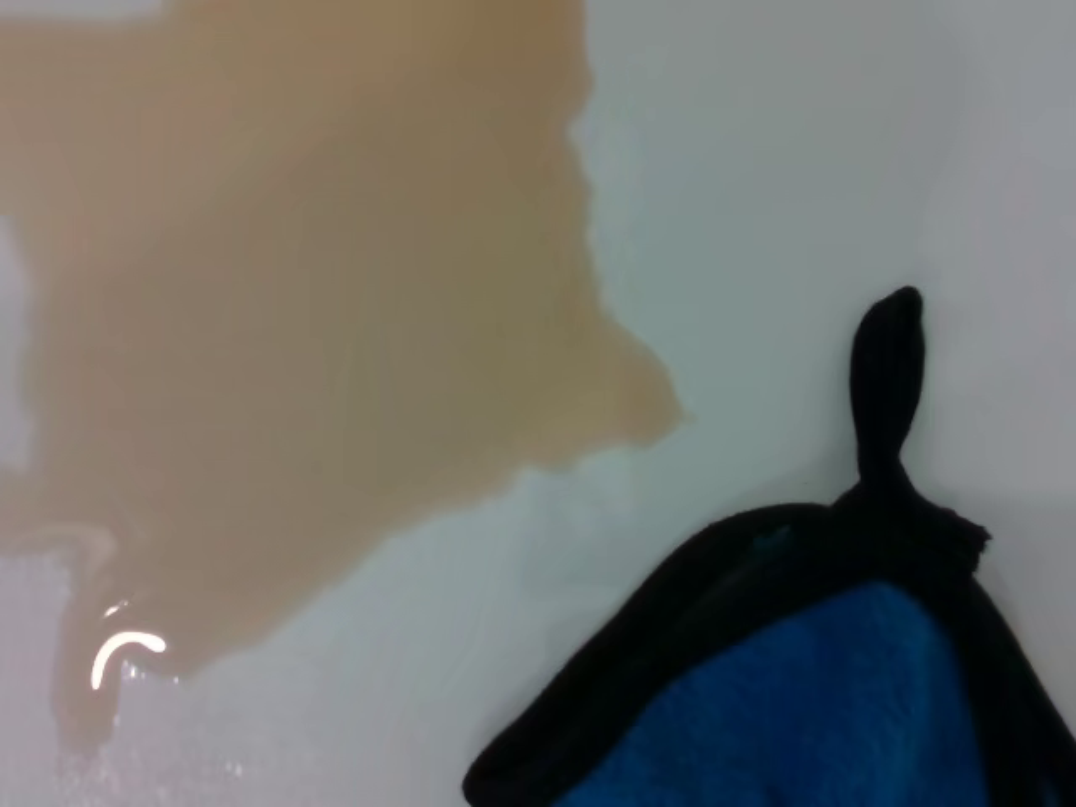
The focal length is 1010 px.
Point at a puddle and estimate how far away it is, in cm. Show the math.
Pixel: (321, 321)
Endpoints: (27, 386), (588, 251)
Apparent size = sqrt((588 - 27)^2 + (386 - 251)^2) = 577 px
Real size ≈ 10.3 cm
Depth = focal length * real size / apparent size = 1010 * 10.3 / 577 = 18.0 cm
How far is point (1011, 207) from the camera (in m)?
0.199
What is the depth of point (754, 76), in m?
0.201
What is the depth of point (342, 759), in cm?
17.2
